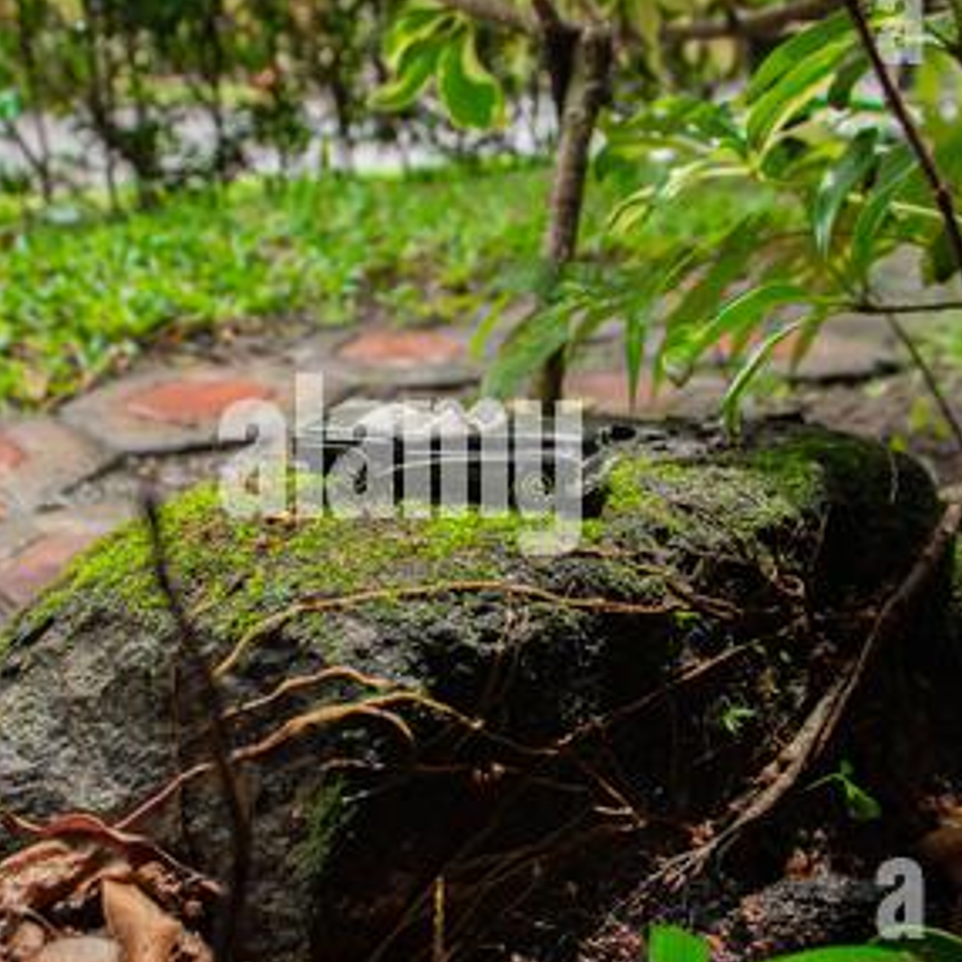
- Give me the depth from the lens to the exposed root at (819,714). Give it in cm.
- 56.1 centimeters from the camera.
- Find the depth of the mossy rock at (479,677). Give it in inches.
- Approximately 20.3 inches.
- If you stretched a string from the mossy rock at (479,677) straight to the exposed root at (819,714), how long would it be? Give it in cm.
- Roughly 10.6 centimeters.
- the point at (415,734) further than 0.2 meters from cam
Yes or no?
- yes
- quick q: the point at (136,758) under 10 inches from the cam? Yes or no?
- no
